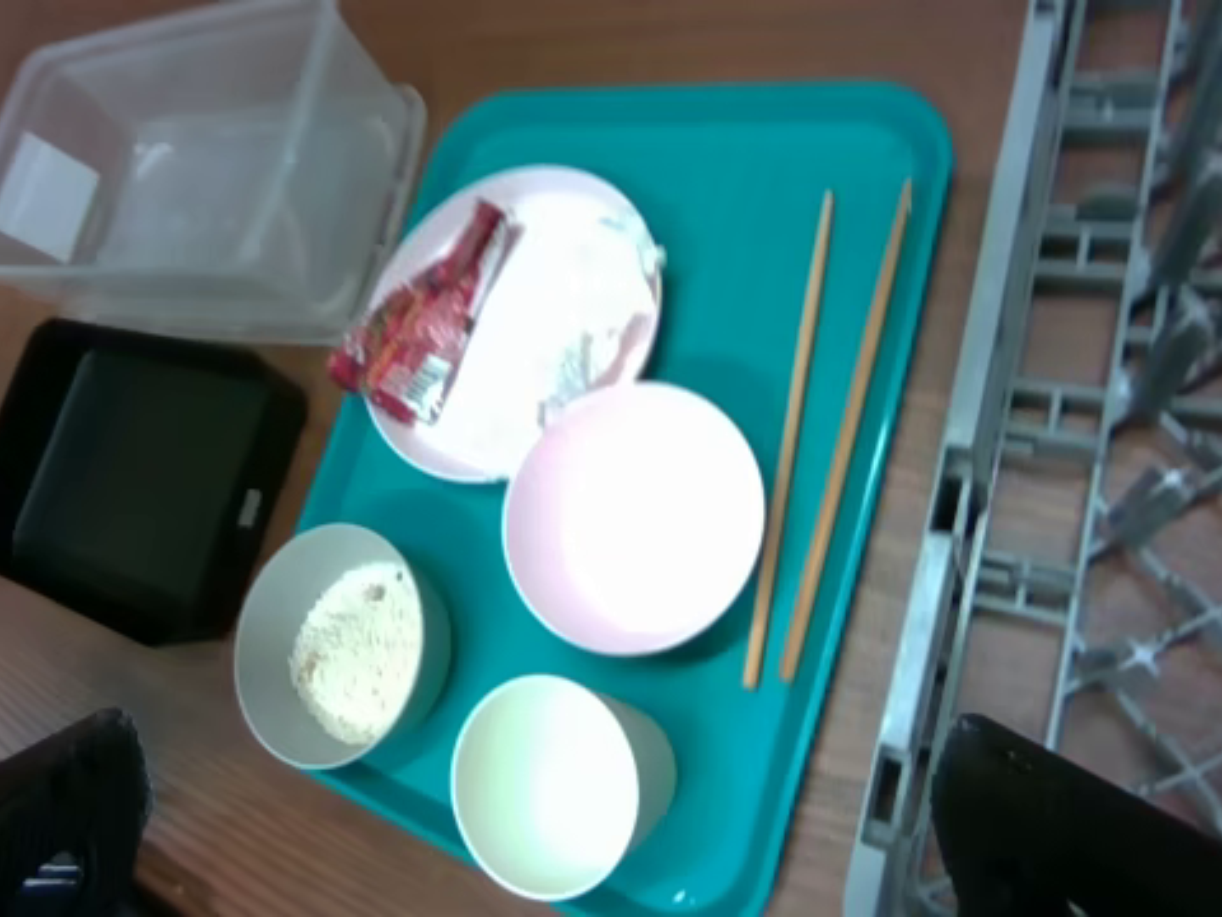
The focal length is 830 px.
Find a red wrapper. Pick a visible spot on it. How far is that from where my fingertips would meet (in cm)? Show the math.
Where the fingertips would meet: pixel (535, 758), depth ~ 9.5 cm
Red wrapper: pixel (395, 360), depth ~ 47.4 cm
Ahead = object depth - fingertip depth = 47.4 - 9.5 = 37.9 cm
Right of the fingertips ~ -8.1 cm
Down from the fingertips ~ -8.9 cm
Distance = sqrt(ahead**2 + right**2 + down**2) = sqrt(37.9**2 + (-8.1)**2 + (-8.9)**2) = 39.8 cm
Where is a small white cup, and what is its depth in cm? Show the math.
Location: (563, 755)
Edges: (475, 708), (627, 851)
Size in pixels = sqrt((627 - 475)**2 + (851 - 708)**2) = 209 px
Actual size ~ 7.6 cm
Depth = focal length * actual size / size in pixels = 830 * 7.6 / 209 = 30.2 cm
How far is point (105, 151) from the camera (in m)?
0.67
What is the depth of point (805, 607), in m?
0.35
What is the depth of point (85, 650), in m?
0.56
